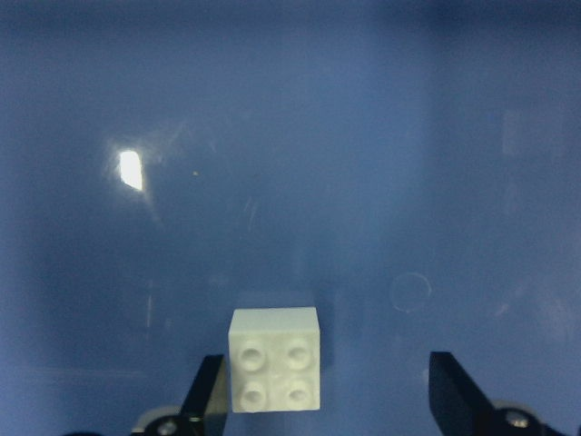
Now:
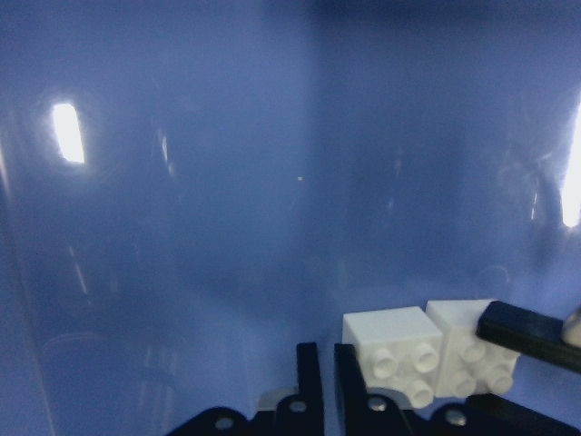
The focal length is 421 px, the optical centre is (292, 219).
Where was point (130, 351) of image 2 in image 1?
[40, 330]
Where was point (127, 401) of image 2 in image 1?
[38, 378]
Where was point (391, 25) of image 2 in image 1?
[259, 37]
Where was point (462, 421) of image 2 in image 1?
on the gripper
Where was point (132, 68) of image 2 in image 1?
[38, 79]
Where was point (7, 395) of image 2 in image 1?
out of view
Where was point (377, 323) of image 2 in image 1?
[261, 319]
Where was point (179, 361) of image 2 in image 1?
[83, 344]
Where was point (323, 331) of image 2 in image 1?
[219, 328]
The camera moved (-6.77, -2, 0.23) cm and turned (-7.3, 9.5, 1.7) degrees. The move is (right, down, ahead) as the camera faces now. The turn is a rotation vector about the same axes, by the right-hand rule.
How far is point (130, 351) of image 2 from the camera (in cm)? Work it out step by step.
In image 1: (40, 330)
Lens distortion: small
Corrected for the turn = (40, 330) rotated by (7.3, -9.5, -1.7) degrees = (-54, 293)
Shift in x = -54 - 130 = -184 px
Pixels from centre = -54 - 292 = -346 px
Depth = (focal length * move right - pixels from centre * move ahead) / shift = (421 * (-6.77) - (-346) * 0.23) / (-184) = (-2850.17 - (-79.58)) / (-184) = -2770.59 / (-184) = 15.1 cm
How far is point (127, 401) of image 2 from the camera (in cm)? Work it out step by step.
In image 1: (38, 378)
Lens distortion: small
Corrected for the turn = (38, 378) rotated by (7.3, -9.5, -1.7) degrees = (-50, 343)
Shift in x = -50 - 127 = -177 px
Pixels from centre = -50 - 292 = -342 px
Depth = (focal length * move right - pixels from centre * move ahead) / shift = (421 * (-6.77) - (-342) * 0.23) / (-177) = (-2850.17 - (-78.66)) / (-177) = -2771.51 / (-177) = 15.7 cm
